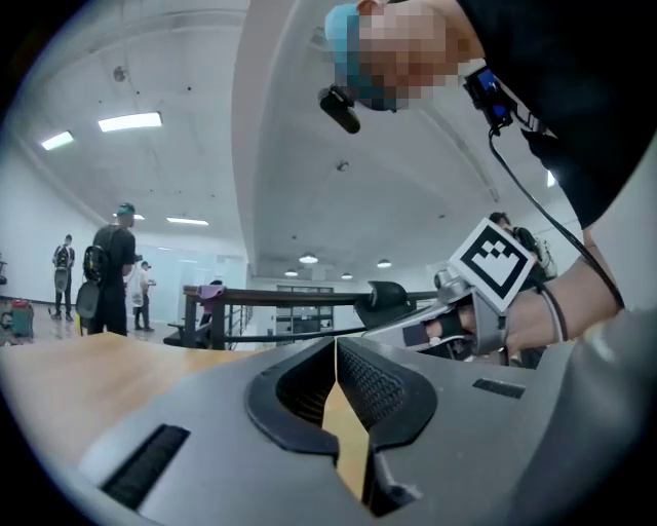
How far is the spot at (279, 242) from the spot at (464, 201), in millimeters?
about 5436 millimeters
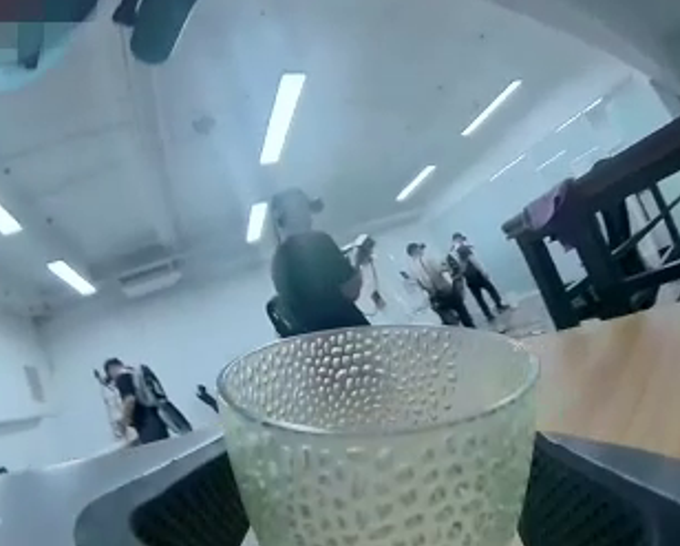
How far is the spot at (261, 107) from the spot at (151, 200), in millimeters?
about 1885 millimeters
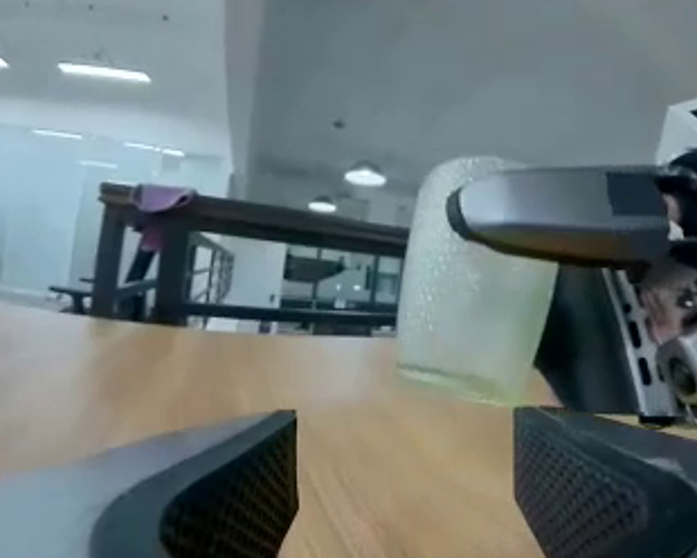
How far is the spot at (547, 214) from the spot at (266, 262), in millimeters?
about 5730 millimeters
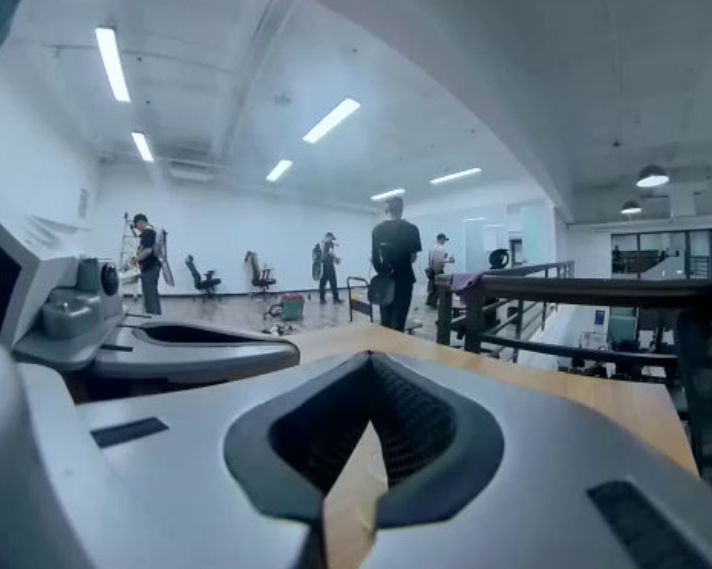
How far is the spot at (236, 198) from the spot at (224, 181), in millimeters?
about 507 millimeters
